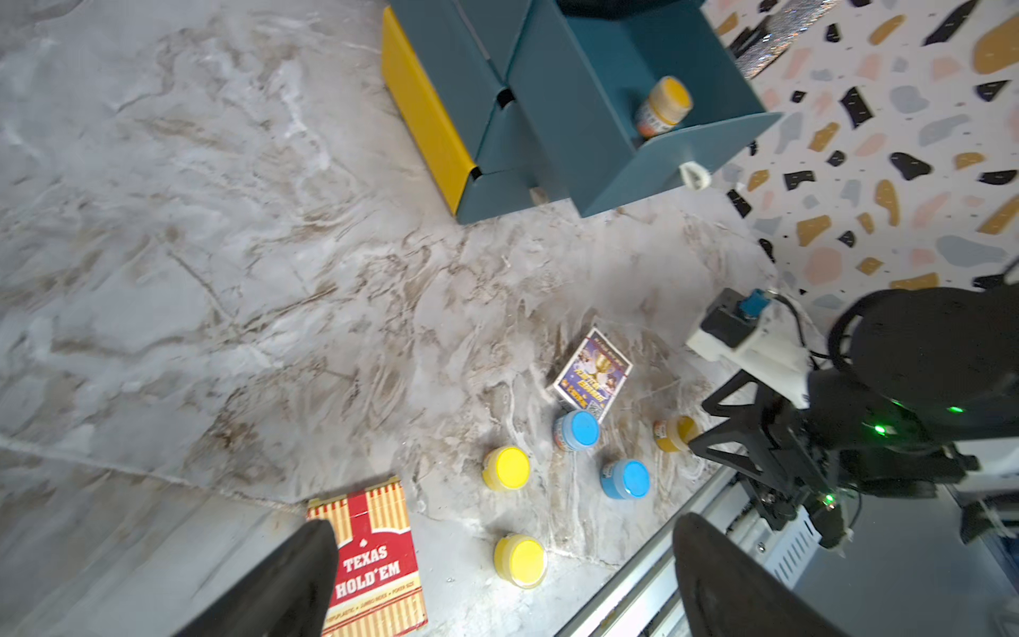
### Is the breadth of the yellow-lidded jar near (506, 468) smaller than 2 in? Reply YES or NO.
YES.

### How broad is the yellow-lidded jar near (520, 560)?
That'd be about 1.6 in.

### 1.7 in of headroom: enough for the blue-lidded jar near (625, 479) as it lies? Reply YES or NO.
YES.

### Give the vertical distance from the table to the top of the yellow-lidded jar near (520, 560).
Its top is 1.2 in up.

